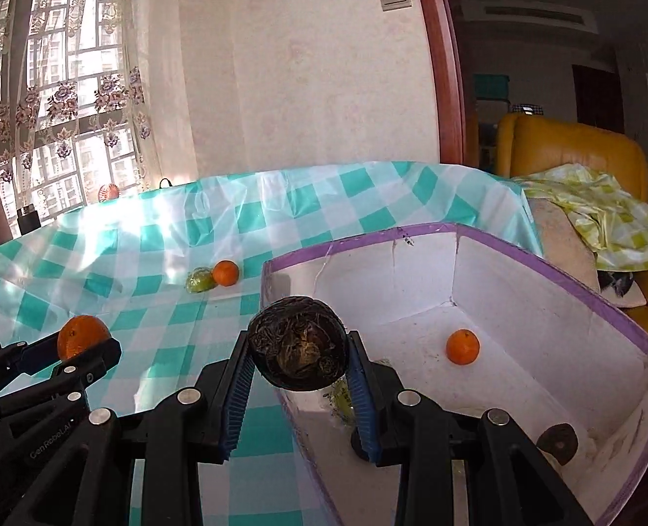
> Say how much deeper the small orange at 462,346 sits than the dark wrinkled round fruit at 298,343. Measure in centimetres. Answer in JSON.
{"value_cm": 17.5}
> For this image, determine the depth of the greenish fruit at 341,397. Measure in centimetres. Answer in JSON.
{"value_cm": 23.1}
> Straight-line distance, pixel 485,97 to the dark wrinkled round fruit at 298,343 (centimetres)? Answer in JSON.
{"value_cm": 430.7}
> Straight-line distance, the greenish fruit at 341,397 to the small orange at 462,346 (centimetres)? Answer in JSON.
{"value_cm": 13.8}
